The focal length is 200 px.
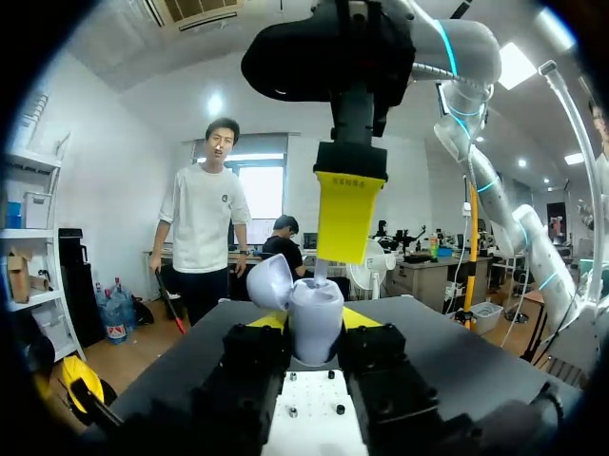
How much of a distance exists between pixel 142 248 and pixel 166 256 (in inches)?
21.11

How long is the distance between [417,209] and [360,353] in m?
3.134

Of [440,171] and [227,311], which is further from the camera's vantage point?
[440,171]

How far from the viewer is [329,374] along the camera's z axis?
10.12 inches

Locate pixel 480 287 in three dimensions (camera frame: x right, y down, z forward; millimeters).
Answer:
(1655, 547, 1423)

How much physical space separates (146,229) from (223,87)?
6.754 ft

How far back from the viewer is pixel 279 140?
285.5cm

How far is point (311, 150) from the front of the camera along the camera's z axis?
2875 millimetres

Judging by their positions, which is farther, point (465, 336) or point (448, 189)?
point (448, 189)

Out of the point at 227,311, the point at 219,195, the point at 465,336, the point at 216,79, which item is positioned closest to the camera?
the point at 465,336

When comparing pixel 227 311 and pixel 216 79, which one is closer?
pixel 227 311

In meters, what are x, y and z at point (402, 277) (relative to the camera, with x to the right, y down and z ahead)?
(0.749, 0.385, 1.551)

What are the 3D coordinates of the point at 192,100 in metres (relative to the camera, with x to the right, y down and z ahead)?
(-1.491, -1.635, 1.728)

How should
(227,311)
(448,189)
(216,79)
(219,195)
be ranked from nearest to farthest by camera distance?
(227,311)
(219,195)
(216,79)
(448,189)

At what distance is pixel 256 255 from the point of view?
7.201ft

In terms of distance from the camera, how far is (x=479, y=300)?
141.7cm

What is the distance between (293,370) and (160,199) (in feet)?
10.225

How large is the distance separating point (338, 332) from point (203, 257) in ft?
3.150

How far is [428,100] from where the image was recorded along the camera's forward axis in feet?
5.935

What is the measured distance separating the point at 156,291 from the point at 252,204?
199.1 cm

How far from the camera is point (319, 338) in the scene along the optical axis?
93 millimetres

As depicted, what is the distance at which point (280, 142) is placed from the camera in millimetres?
2858

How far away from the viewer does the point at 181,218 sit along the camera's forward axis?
0.797m
